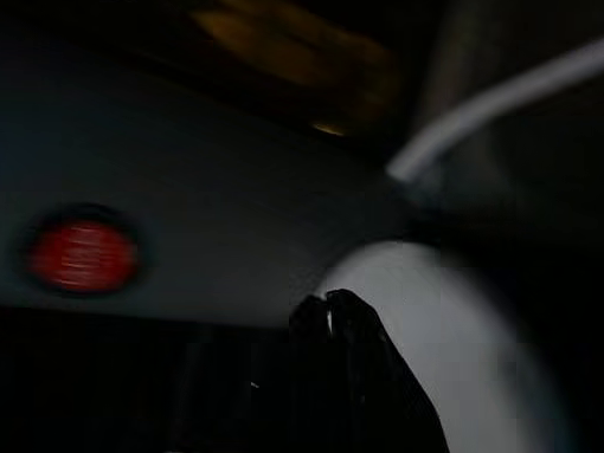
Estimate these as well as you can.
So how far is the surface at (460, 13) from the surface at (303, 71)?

The 3D distance between the surface at (460, 13) and the surface at (303, 71) comes to 4.1 in.

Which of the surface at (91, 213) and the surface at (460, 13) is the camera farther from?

Between the surface at (460, 13) and the surface at (91, 213), the one that lies farther from the camera is the surface at (460, 13).

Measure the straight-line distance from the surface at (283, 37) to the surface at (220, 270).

The surface at (283, 37) and the surface at (220, 270) are 6.0 in apart.

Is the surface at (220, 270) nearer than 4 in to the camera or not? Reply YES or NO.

NO

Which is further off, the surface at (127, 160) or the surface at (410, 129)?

Between the surface at (127, 160) and the surface at (410, 129), the object deeper in the scene is the surface at (410, 129).

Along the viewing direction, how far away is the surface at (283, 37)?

The surface at (283, 37) sits 11.6 in from the camera.

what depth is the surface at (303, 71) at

In camera coordinates, the surface at (303, 71) has a depth of 12.0 in.

